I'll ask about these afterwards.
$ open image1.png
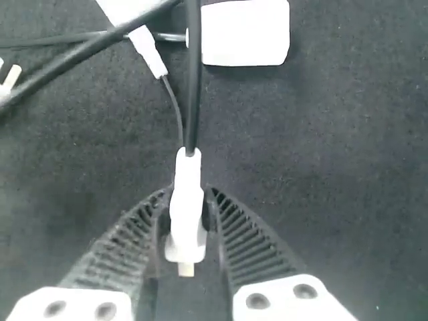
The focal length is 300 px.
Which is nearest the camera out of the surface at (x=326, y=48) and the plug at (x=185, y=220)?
The plug at (x=185, y=220), I think.

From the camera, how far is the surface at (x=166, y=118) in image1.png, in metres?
It's 0.173 m away.

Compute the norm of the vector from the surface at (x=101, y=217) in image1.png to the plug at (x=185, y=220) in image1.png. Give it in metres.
They're about 0.075 m apart.

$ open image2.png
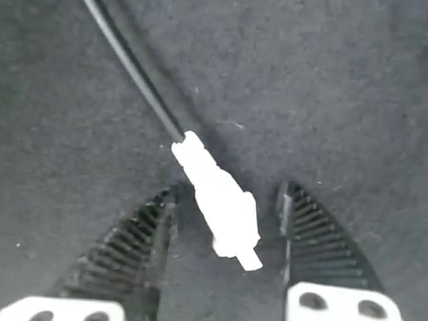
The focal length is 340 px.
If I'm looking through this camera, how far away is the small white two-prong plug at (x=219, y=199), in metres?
Somewhere near 0.112 m.

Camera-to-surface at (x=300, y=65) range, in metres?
Close to 0.102 m.

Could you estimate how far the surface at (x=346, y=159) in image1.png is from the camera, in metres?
I'd say 0.167 m.

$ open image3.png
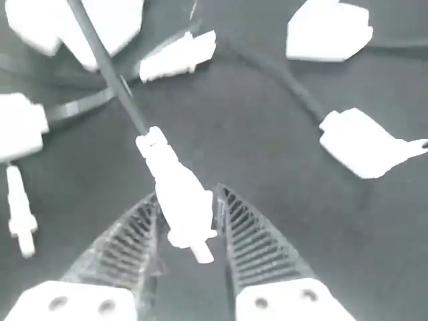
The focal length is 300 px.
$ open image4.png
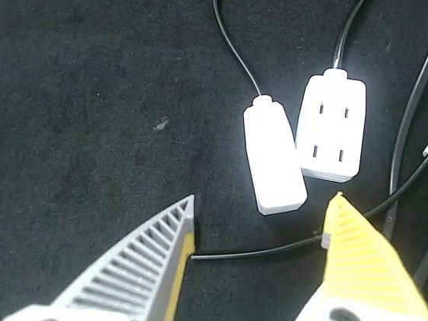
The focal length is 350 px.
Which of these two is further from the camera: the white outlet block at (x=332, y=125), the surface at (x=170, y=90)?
The surface at (x=170, y=90), I'd say.

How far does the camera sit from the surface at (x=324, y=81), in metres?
I'd say 0.166 m.

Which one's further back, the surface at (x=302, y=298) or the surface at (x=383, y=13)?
The surface at (x=383, y=13) is more distant.

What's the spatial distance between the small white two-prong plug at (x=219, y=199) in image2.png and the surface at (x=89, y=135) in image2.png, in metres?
Estimated: 0.048 m.

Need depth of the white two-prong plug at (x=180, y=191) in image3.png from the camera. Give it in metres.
It's roughly 0.118 m from the lens.

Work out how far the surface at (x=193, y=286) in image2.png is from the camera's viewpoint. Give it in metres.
0.143 m or so.

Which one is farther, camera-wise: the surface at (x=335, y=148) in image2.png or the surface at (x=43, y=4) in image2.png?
The surface at (x=335, y=148) in image2.png is farther.

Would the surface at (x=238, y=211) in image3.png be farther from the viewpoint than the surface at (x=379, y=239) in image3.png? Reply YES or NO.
NO

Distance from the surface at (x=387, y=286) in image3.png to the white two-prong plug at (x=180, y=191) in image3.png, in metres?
Approximately 0.215 m.

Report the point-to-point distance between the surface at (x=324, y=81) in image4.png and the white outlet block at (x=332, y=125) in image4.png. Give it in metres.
Somewhere around 0.023 m.

